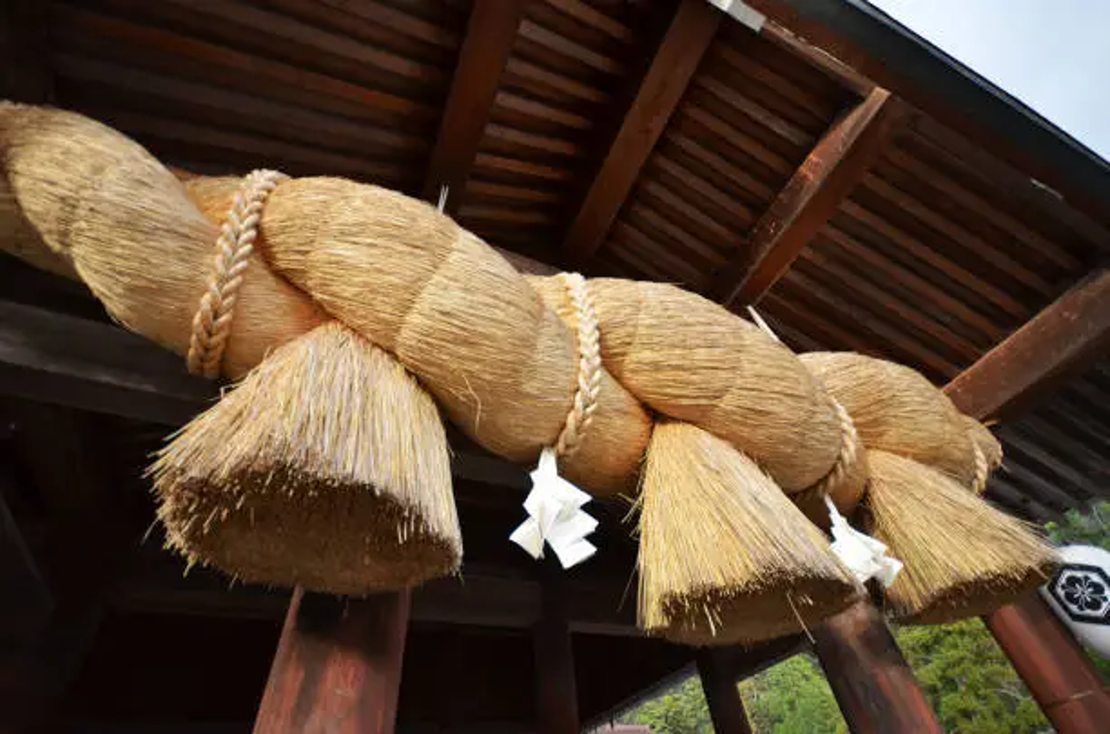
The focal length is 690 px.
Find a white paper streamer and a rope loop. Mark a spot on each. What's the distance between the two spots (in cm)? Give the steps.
White paper streamer: at (555, 517), depth ≈ 303.9 cm
Rope loop: at (229, 274), depth ≈ 283.8 cm
Difference across the image ≈ 171.1 cm
Depth difference = 303.9 - 283.8 = 20.1 cm
Total distance = sqrt(difference across the image^2 + depth difference^2) = sqrt(171.1^2 + 20.1^2) = 172.3 cm
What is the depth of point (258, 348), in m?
2.928
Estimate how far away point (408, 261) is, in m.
2.946
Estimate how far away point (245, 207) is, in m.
2.986
